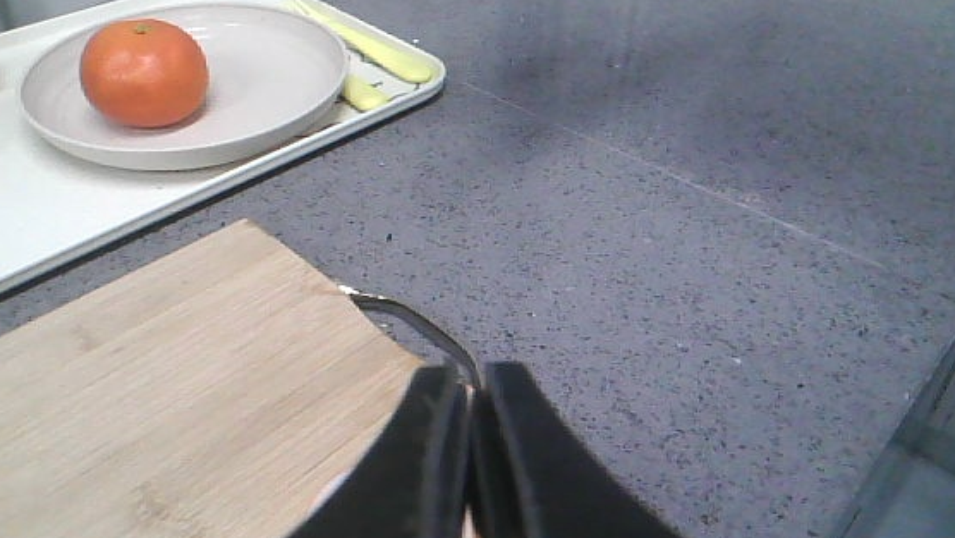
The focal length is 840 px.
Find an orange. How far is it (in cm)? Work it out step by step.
Position in the image: (145, 67)
Edges: (144, 19), (144, 128)
Size in the image = 128 - 19 = 109 px
Real size ≈ 6.5 cm
Depth = focal length × real size / size in the image = 840 × 6.5 / 109 = 50.1 cm
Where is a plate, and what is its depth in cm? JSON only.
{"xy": [279, 67], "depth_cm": 59.2}
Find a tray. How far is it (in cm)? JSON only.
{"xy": [14, 208], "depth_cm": 45.6}
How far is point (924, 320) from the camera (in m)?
0.400
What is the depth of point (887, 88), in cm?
58.3
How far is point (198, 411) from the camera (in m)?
0.332
